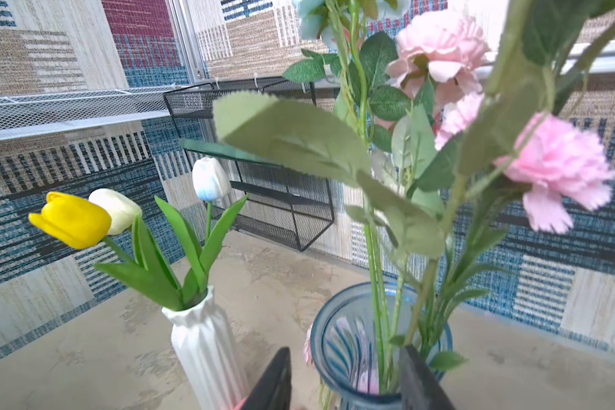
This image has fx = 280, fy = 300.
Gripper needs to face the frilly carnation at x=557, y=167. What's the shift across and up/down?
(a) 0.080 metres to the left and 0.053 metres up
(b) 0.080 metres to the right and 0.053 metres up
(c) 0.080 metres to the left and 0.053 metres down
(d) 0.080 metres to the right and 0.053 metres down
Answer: b
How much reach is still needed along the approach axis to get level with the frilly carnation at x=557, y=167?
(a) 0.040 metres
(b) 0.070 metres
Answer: a
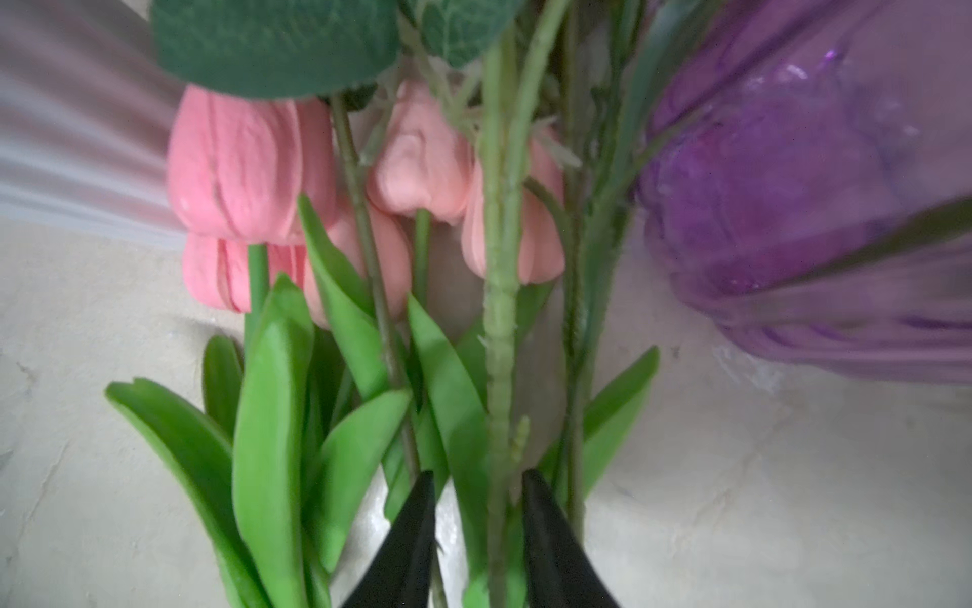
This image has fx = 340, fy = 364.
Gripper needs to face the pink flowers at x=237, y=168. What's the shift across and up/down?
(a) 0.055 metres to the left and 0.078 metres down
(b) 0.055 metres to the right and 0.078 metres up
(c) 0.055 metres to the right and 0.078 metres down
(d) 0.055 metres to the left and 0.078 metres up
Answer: d
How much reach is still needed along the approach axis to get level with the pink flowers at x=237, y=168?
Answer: 0.017 metres
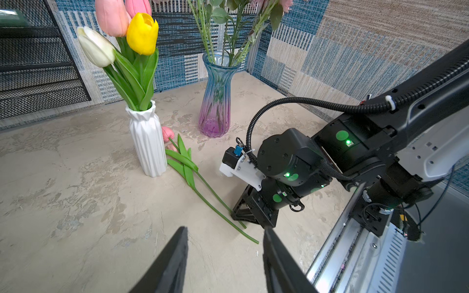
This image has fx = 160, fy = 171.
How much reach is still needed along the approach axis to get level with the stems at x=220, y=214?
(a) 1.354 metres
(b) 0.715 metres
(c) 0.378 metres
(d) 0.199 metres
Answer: d
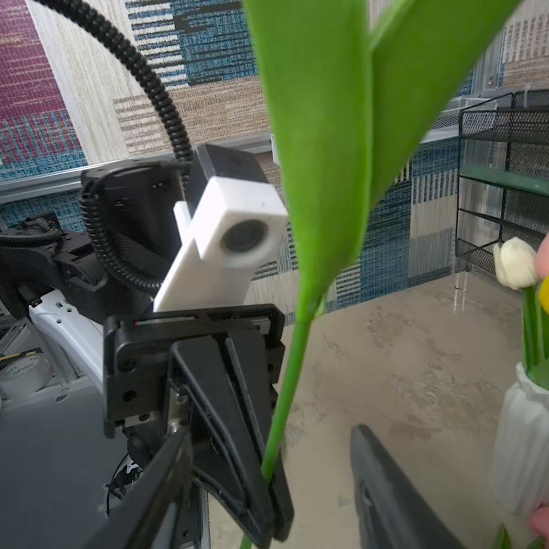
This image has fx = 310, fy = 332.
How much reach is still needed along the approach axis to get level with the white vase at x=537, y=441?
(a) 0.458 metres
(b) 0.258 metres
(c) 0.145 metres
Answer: c
